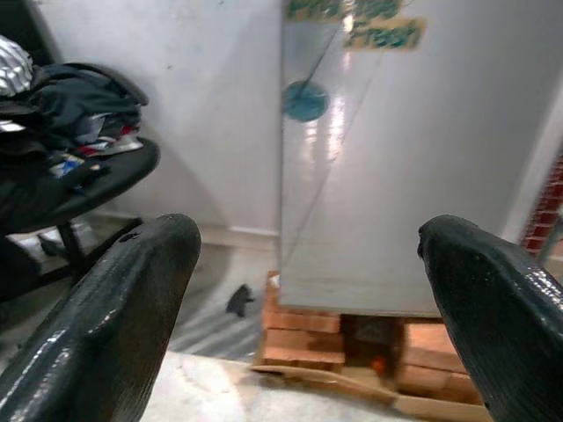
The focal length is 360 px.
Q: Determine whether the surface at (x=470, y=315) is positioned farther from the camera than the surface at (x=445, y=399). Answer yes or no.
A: no
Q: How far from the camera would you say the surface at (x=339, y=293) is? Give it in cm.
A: 79.6 centimetres
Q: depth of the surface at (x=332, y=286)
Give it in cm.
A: 78.9 centimetres
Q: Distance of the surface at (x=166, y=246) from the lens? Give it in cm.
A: 8.0 centimetres
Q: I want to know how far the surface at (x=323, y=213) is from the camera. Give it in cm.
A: 70.1 centimetres
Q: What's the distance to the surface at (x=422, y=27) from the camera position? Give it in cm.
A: 51.6 centimetres
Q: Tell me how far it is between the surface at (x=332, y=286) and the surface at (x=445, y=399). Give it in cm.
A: 37.0 centimetres
